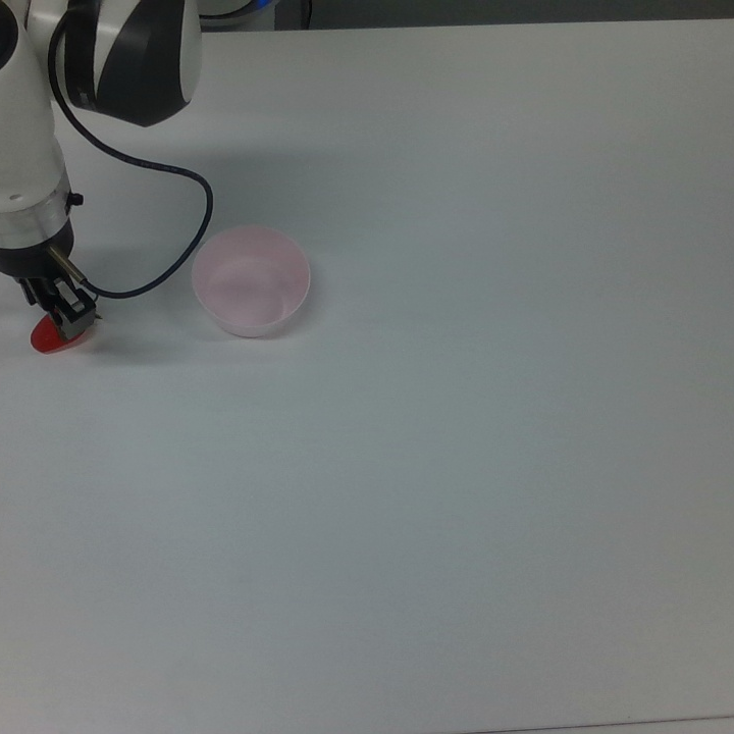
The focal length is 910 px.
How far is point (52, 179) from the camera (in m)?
0.662
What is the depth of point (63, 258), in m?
0.755
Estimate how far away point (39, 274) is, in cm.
74.8
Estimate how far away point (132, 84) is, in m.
0.633
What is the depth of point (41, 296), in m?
0.795
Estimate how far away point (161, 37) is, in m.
0.620
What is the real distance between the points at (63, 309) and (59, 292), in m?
0.017
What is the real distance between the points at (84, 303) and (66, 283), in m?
0.023
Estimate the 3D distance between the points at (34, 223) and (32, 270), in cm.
7.1
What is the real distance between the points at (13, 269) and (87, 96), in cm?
16.4
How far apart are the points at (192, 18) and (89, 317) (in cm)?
27.8
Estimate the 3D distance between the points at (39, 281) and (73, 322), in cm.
4.6
